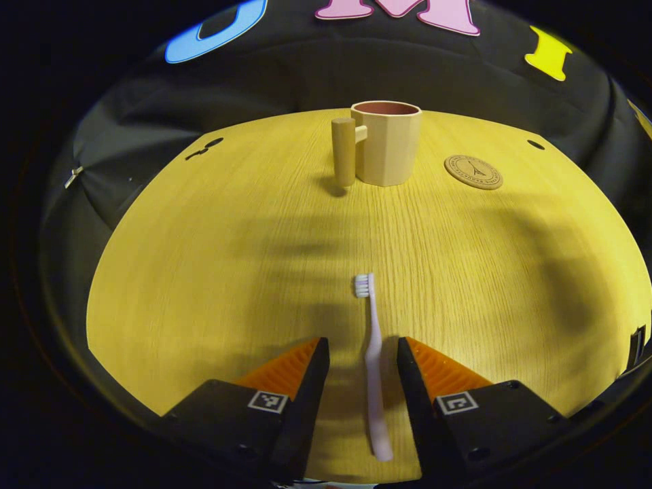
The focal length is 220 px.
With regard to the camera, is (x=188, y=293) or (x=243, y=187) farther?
(x=243, y=187)

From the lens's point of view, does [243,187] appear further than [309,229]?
Yes

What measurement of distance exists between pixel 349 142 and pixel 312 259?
11.6 centimetres

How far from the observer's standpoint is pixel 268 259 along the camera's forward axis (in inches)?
7.56

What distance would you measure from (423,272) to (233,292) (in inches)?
6.44

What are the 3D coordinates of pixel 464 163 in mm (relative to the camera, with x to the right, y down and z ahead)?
(196, -140, 252)

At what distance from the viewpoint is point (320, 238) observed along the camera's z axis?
0.20 m

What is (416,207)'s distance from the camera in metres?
0.21

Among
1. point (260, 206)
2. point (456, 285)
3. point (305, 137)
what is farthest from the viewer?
point (305, 137)

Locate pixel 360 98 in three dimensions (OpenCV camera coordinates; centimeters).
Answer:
(6.3, -40.8, 41.6)

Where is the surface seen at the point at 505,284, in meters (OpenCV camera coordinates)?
(0.153, 0.039, 0.137)

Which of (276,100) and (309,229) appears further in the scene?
(276,100)

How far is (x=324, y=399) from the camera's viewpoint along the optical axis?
0.375 feet

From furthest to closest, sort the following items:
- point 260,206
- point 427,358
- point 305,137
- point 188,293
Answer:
point 305,137, point 260,206, point 188,293, point 427,358

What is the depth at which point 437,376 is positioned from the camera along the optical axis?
0.252 ft

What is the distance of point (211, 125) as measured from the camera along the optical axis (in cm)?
48.8

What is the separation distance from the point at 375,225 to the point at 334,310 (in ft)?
0.31

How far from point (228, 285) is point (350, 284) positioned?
110 millimetres

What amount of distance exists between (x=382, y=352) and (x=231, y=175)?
0.33 metres

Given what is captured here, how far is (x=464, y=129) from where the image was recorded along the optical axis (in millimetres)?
338

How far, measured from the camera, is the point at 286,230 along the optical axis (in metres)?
0.21

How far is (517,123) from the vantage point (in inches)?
13.49

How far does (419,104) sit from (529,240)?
0.47 meters
